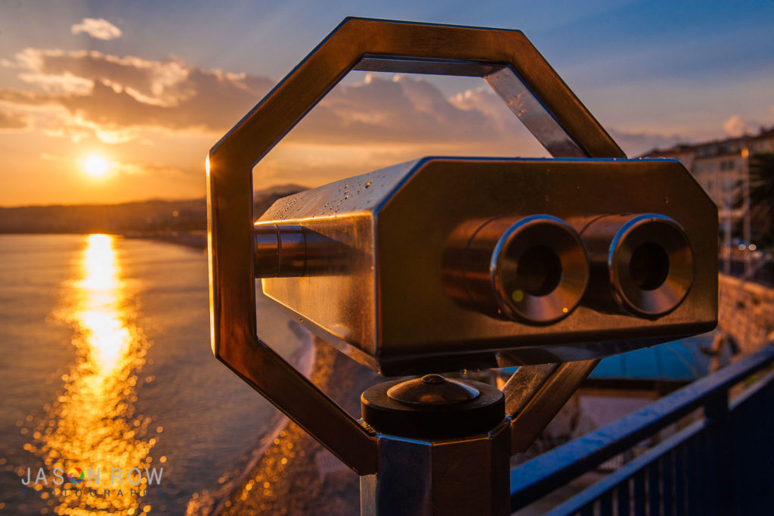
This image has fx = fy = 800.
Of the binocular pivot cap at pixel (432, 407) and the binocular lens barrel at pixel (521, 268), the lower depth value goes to the binocular lens barrel.
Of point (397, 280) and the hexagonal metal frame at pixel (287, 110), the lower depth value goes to point (397, 280).
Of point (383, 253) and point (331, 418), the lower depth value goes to point (383, 253).
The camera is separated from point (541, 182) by 0.65 metres.
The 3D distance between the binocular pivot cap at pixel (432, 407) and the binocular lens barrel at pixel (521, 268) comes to 0.22 metres.
